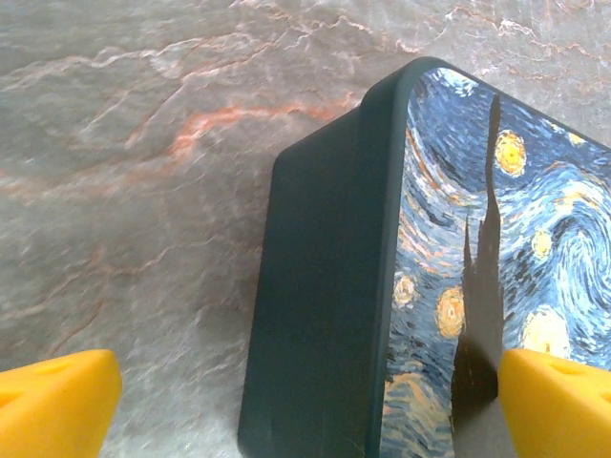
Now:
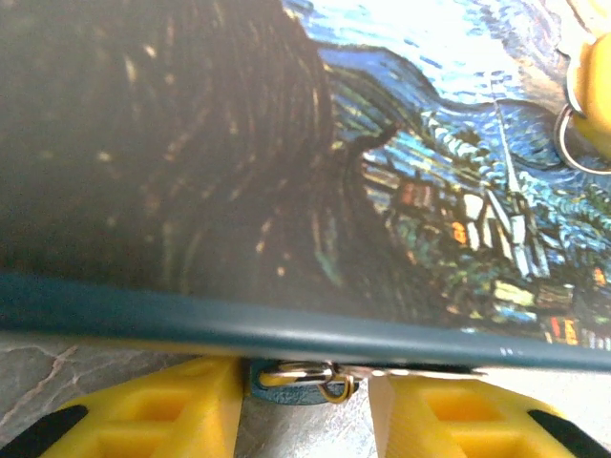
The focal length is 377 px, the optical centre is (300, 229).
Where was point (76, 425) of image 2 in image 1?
on the gripper
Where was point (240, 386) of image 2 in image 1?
on the gripper
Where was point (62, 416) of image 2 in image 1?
on the gripper
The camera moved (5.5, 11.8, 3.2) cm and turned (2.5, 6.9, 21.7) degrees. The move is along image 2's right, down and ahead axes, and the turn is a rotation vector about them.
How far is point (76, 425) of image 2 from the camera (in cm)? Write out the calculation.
Same point in image 1: it moves with the camera, so can't triangulate
Depth by eye ≈ 5.9 cm
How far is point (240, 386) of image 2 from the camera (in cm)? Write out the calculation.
Same point in image 1: it moves with the camera, so can't triangulate
Depth by eye ≈ 9.0 cm
